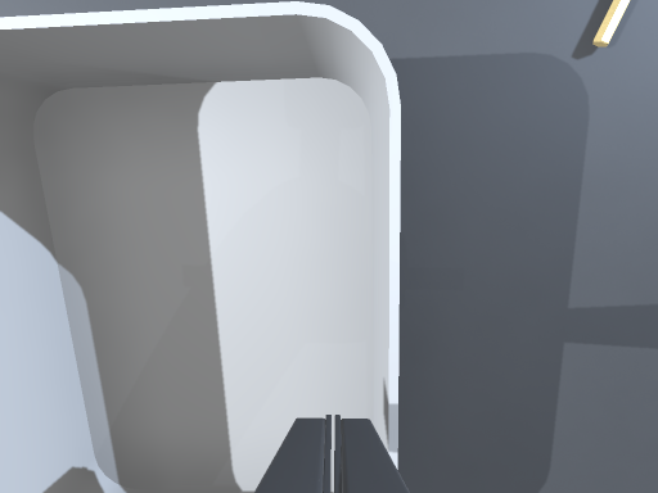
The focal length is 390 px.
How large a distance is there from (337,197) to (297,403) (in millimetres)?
97

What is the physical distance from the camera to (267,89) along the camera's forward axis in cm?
15.0

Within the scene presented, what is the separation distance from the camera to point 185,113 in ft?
0.503

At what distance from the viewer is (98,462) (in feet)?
0.632

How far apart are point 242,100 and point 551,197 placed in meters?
0.129

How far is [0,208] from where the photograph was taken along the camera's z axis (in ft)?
0.469

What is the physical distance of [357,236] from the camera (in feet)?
0.529

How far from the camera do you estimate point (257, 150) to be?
155mm

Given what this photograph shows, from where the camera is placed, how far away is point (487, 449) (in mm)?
184

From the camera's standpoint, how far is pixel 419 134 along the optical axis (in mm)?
154

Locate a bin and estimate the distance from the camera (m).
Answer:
[193,243], 0.165 m

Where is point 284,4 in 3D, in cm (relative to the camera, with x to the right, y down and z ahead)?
(-0.9, -5.1, 8.2)

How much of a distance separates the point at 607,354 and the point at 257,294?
0.508 ft

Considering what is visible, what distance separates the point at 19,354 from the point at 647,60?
0.855 ft

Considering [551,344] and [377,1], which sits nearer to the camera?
[377,1]

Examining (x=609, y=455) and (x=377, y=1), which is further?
(x=609, y=455)

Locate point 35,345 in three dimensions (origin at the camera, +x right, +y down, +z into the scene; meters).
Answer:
(-0.118, 0.040, 0.157)
